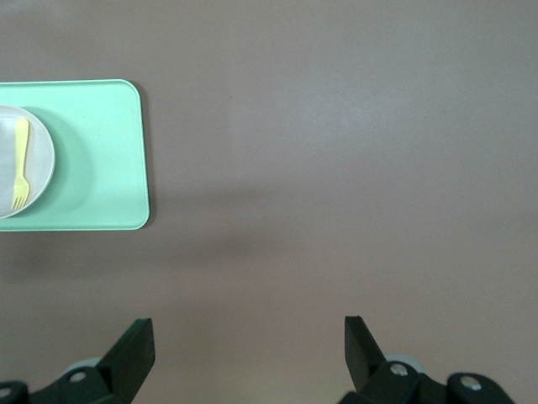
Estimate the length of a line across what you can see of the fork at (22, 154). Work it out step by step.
Real size ~ 16.6 cm
Edge pixels: (20, 209), (24, 117)
Size in pixels = sqrt((24 - 20)**2 + (209 - 117)**2) = 92 px
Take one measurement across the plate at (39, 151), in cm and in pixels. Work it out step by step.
Real size ~ 17.2 cm
Edge pixels: (27, 111), (27, 207)
Size in pixels = 207 - 111 = 96 px
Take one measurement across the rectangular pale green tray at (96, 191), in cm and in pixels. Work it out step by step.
Real size ~ 26.9 cm
Edge pixels: (73, 80), (74, 229)
Size in pixels = sqrt((74 - 73)**2 + (229 - 80)**2) = 149 px
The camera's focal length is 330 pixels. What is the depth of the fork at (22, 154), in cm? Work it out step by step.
Depth = focal length * real size / size in pixels = 330 * 16.6 / 92 = 59.5 cm
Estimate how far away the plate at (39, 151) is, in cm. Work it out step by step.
Depth = focal length * real size / size in pixels = 330 * 17.2 / 96 = 59.1 cm
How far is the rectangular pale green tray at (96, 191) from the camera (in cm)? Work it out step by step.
Depth = focal length * real size / size in pixels = 330 * 26.9 / 149 = 59.6 cm
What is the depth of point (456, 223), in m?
0.576
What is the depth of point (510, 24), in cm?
52.1
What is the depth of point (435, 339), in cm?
61.3
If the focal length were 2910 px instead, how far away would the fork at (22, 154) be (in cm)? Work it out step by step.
Depth = focal length * real size / size in pixels = 2910 * 16.6 / 92 = 525.1 cm
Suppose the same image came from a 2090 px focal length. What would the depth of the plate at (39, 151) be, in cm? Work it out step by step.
Depth = focal length * real size / size in pixels = 2090 * 17.2 / 96 = 374.5 cm
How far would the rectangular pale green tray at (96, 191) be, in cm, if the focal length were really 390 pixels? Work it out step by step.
Depth = focal length * real size / size in pixels = 390 * 26.9 / 149 = 70.4 cm
